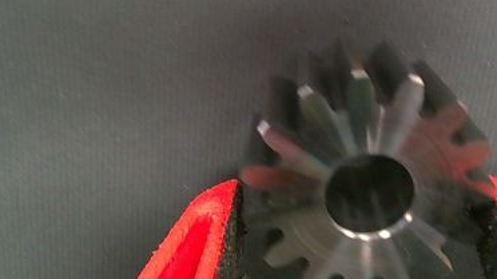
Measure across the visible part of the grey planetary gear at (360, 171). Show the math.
Real size ≈ 3.8 cm
Endpoints: (254, 137), (471, 208)
Size in the image = √((471 − 254)² + (208 − 137)²) = 228 px
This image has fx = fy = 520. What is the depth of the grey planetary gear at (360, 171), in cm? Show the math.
Depth = focal length × real size ÷ size in the image = 520 × 3.8 ÷ 228 = 8.7 cm
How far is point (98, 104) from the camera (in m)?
0.105
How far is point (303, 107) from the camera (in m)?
0.081
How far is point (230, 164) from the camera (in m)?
0.109
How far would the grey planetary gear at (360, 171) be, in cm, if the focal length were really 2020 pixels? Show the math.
Depth = focal length × real size ÷ size in the image = 2020 × 3.8 ÷ 228 = 33.7 cm
